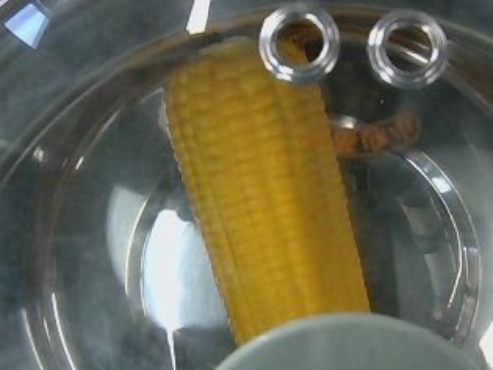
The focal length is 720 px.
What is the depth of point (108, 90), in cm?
19.4
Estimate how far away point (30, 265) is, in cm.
22.8
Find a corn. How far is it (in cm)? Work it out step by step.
Position in the image: (249, 132)
Opposite edges: (191, 204), (337, 166)
Span in pixels = sqrt((337 - 191)^2 + (204 - 166)^2) = 151 px
Actual span: about 4.7 cm
Distance = focal length * actual span / span in pixels = 720 * 4.7 / 151 = 22.4 cm
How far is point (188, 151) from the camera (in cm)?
21.8
